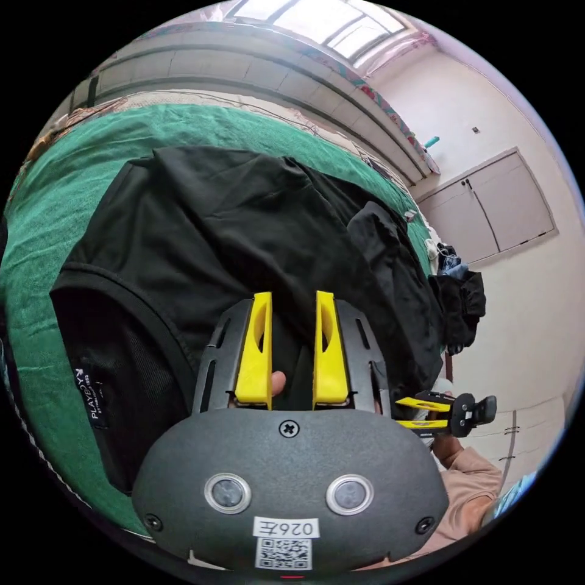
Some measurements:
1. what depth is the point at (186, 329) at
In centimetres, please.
13.9 cm
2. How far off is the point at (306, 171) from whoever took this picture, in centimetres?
27.4 cm
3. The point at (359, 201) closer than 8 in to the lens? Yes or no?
No
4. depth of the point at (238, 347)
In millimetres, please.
80 mm
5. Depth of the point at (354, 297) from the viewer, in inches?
10.2 in
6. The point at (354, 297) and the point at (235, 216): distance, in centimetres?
20.4 cm
